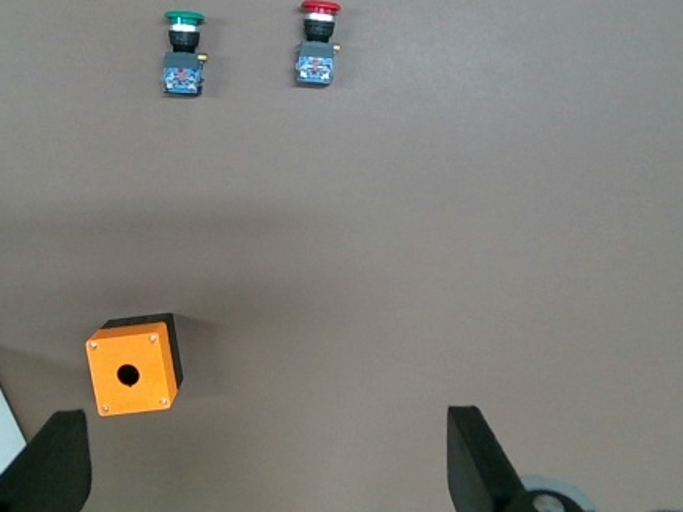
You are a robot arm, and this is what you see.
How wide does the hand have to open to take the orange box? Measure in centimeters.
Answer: 8.6 centimetres
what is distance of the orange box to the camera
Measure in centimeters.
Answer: 59.0 centimetres
